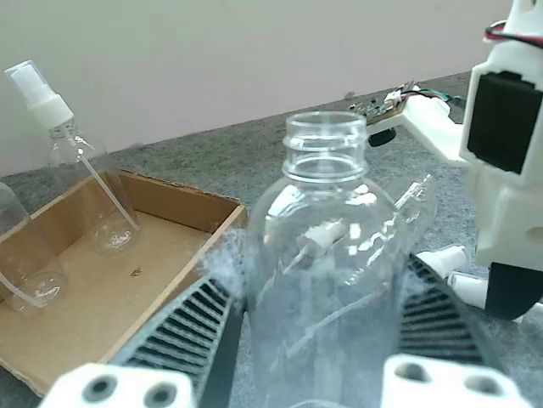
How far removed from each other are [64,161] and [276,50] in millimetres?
262

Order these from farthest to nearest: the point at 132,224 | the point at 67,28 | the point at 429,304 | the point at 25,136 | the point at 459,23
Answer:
the point at 459,23 → the point at 25,136 → the point at 67,28 → the point at 132,224 → the point at 429,304

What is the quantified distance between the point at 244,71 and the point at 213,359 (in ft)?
1.27

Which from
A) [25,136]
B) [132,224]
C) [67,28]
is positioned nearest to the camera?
[132,224]

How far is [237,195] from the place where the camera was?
0.35 meters

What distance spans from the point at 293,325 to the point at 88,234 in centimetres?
24.7

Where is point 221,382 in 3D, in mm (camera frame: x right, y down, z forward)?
(-12, 44, 96)

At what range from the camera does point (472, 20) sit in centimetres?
46.2

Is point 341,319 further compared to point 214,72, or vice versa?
point 214,72

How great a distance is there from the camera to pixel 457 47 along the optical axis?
0.48 metres

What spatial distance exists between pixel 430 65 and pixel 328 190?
0.46 meters

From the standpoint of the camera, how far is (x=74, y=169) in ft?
0.86

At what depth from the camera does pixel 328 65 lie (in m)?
0.45

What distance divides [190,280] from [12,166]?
1.054 feet

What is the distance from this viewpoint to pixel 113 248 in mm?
308

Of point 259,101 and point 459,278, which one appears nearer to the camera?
point 459,278

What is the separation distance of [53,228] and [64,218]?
0.037 feet

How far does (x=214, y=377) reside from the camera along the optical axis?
0.09 meters

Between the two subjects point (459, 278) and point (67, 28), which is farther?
point (67, 28)

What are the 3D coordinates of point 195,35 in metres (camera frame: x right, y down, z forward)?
(-0.078, -0.173, 0.395)

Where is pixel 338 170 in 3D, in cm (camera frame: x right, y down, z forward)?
(1.7, -0.9, 9.7)

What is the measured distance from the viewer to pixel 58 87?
392mm

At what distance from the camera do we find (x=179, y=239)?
0.31 metres
